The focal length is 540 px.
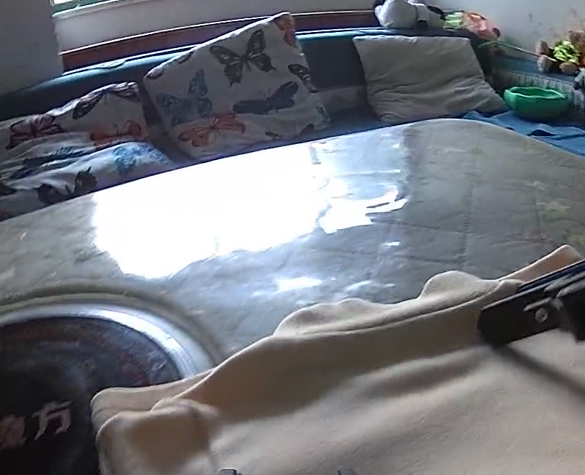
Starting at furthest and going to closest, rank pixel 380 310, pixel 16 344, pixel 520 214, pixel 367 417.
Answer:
pixel 520 214, pixel 16 344, pixel 380 310, pixel 367 417

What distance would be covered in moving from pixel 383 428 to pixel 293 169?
38.0 cm

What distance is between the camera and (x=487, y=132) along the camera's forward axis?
63.4 centimetres

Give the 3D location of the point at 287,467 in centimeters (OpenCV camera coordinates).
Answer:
(-0.1, 7.3, 16.2)

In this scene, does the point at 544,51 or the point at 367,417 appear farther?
the point at 544,51

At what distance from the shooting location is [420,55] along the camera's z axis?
86.09 inches

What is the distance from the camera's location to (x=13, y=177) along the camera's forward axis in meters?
1.550

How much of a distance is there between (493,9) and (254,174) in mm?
2539

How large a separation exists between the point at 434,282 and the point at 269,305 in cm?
9.1

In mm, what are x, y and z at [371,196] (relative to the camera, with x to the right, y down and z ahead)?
(65, -35, 444)

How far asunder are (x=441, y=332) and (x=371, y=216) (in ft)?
0.645

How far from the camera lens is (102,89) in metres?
1.788

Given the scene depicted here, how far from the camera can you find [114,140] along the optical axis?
1766mm

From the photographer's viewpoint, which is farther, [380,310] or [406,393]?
[380,310]

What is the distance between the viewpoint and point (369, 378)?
20.2 centimetres

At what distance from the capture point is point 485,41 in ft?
7.872

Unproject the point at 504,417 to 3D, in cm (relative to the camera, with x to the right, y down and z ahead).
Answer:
(7.4, 6.0, 16.9)

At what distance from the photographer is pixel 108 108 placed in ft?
5.814

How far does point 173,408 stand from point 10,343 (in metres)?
0.161

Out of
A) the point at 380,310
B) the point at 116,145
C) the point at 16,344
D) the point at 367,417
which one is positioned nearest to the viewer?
the point at 367,417

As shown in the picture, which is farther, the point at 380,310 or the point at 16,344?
the point at 16,344

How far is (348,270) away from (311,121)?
175.6 cm

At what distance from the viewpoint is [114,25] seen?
240.9 cm
